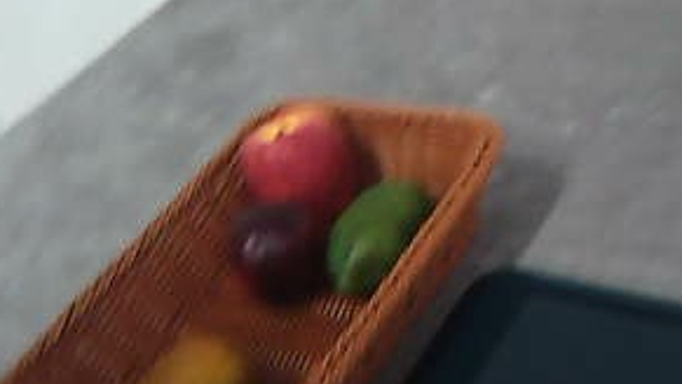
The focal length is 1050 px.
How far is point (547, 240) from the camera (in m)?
0.632
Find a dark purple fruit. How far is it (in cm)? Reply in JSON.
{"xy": [280, 251], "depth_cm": 60.0}
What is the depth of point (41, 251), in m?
0.763
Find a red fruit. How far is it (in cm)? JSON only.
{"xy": [298, 155], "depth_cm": 63.8}
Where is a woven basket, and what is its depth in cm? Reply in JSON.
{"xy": [406, 277], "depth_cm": 55.0}
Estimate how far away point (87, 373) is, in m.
0.599
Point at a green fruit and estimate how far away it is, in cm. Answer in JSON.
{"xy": [376, 232], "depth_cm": 58.6}
